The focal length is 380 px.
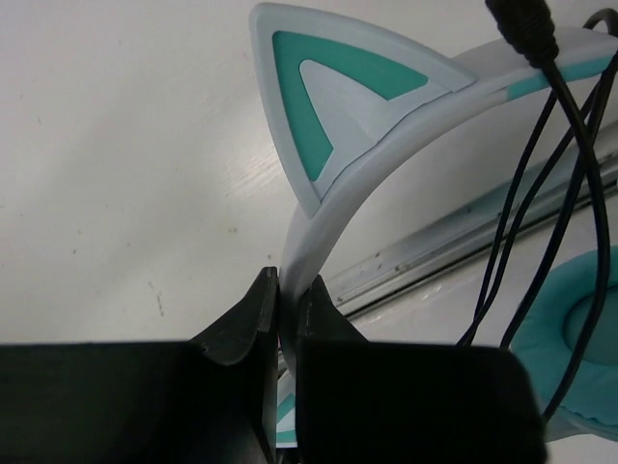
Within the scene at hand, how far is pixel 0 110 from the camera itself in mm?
359

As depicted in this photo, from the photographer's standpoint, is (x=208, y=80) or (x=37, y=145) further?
(x=37, y=145)

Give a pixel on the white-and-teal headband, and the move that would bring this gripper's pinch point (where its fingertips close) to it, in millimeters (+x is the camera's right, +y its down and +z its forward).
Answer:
(333, 217), offset (13, -21, -46)

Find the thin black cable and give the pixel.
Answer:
(529, 195)

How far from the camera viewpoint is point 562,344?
0.169 m

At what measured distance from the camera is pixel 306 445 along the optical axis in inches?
1.15

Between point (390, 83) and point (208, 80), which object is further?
point (208, 80)

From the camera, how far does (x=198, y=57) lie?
11.65 inches

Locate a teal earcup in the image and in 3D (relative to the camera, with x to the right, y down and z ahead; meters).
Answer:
[575, 327], at (0.121, 0.041, 0.169)

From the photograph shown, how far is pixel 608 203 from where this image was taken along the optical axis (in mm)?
256

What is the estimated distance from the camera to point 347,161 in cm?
9.8

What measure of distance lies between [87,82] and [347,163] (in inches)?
12.88

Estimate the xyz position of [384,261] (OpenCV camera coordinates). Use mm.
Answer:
(63, 22, 316)

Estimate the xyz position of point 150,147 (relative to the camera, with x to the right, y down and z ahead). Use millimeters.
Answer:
(-140, -78, 333)

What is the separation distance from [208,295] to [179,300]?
3.5 centimetres

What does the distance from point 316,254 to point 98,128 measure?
316mm

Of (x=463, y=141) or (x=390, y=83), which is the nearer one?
(x=390, y=83)

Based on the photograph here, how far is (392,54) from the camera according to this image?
0.086 m

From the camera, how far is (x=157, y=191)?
0.347m

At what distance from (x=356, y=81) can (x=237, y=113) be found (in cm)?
23.2
